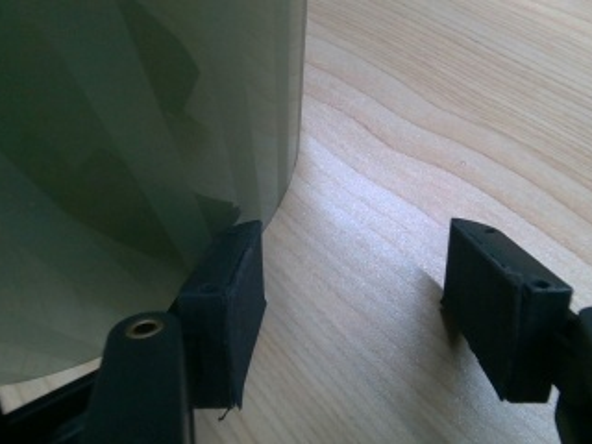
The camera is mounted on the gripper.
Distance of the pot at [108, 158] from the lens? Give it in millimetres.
63 mm.

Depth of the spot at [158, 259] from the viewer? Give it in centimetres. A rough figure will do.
8 cm.

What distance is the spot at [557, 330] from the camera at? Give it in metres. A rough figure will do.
0.06 m.

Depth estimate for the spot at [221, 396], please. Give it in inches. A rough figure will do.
3 in.

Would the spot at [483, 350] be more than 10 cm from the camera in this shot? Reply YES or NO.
NO.

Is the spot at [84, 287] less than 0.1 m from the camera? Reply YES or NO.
YES.

